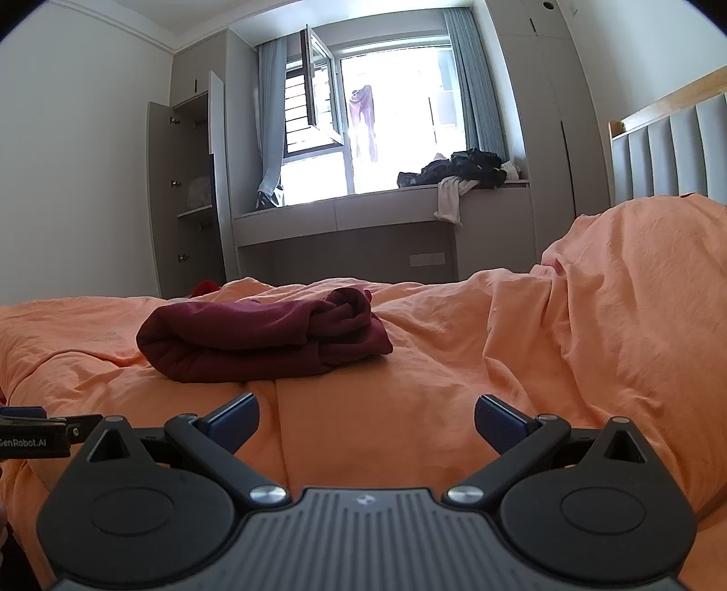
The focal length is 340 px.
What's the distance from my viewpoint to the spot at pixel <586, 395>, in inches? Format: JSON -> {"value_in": 9.8}
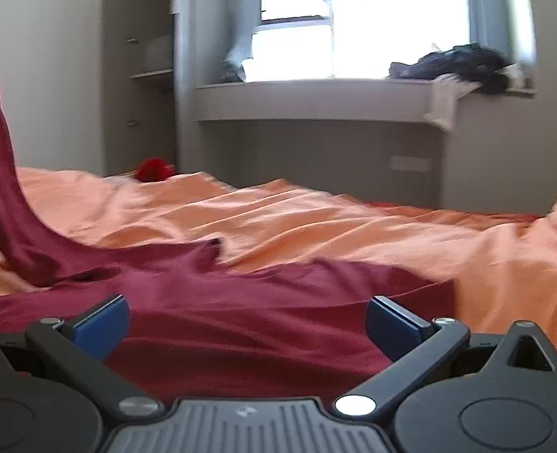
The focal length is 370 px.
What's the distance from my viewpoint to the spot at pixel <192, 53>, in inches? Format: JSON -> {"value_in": 74.0}
